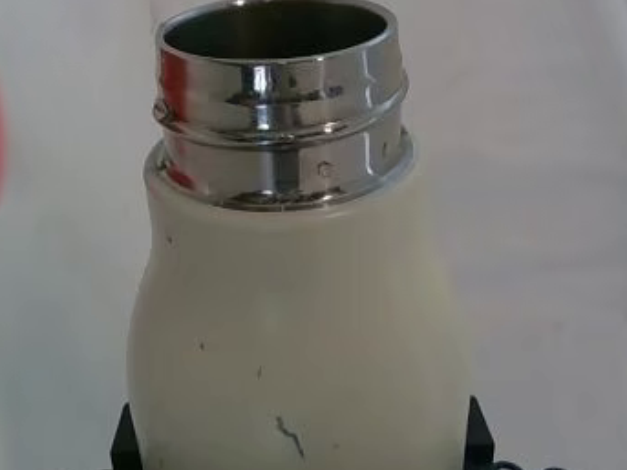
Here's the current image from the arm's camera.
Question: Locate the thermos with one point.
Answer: 295,342

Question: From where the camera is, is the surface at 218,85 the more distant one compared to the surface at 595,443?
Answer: no

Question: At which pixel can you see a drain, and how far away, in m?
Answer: I don't see any drain in this image.

